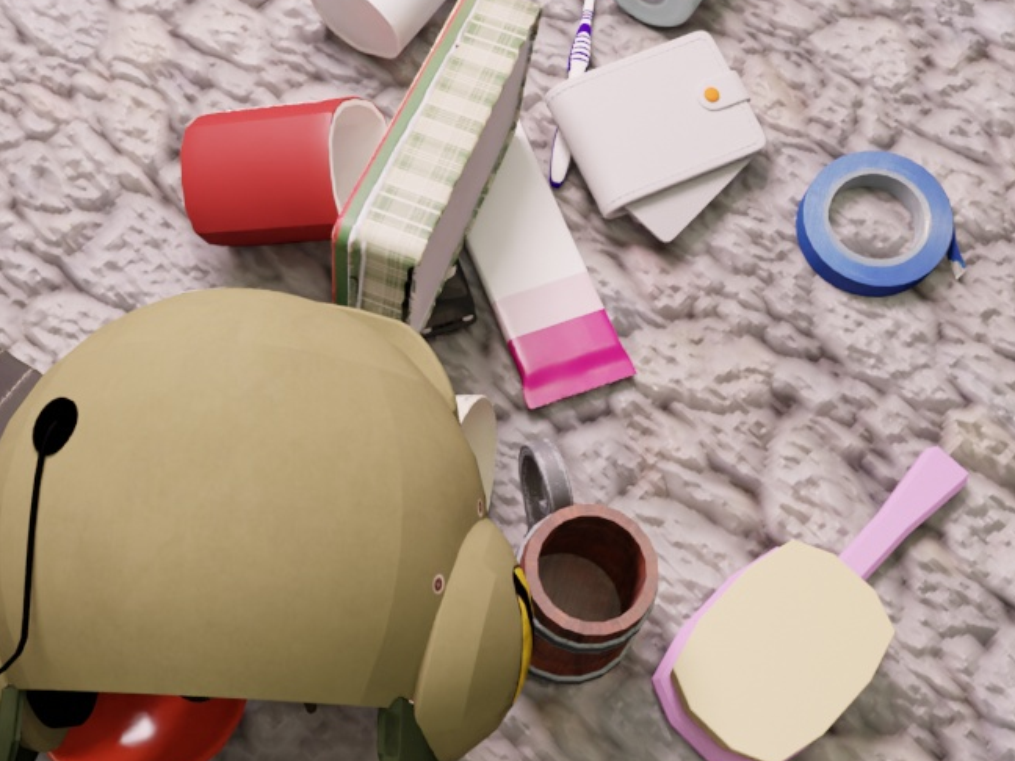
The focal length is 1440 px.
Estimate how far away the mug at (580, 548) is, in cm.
75.7
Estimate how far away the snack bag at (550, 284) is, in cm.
87.4
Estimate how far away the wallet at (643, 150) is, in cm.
88.5
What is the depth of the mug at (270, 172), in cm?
84.7
